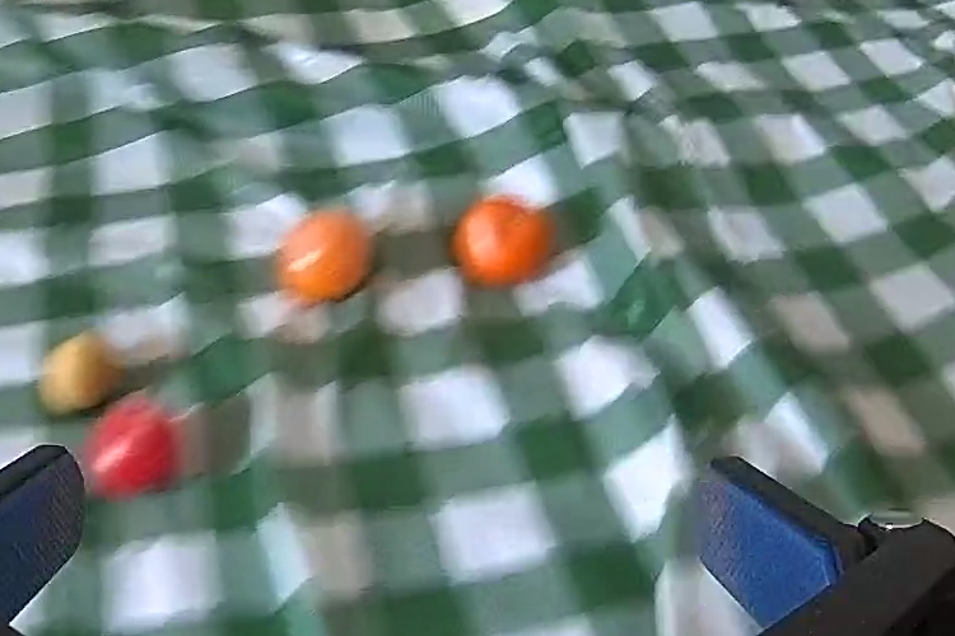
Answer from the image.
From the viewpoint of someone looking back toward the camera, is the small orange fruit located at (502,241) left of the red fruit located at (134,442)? yes
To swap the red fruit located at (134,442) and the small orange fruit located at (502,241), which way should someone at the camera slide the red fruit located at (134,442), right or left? right
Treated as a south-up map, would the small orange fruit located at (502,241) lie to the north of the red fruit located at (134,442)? no
